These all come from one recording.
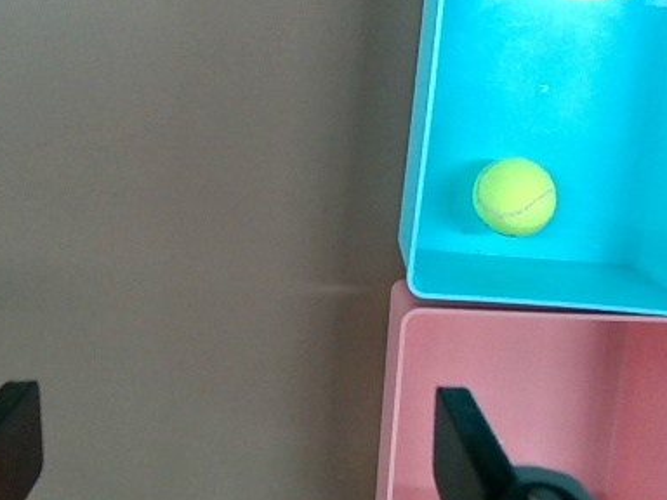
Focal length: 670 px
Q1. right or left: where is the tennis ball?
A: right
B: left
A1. A

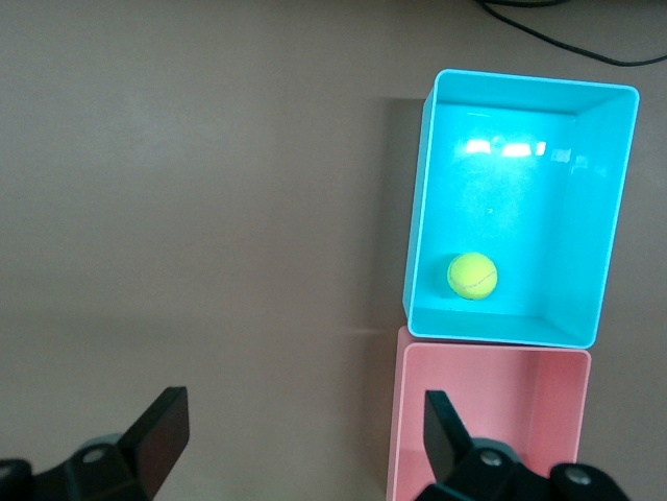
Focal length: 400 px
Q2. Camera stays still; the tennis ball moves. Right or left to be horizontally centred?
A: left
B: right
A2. A

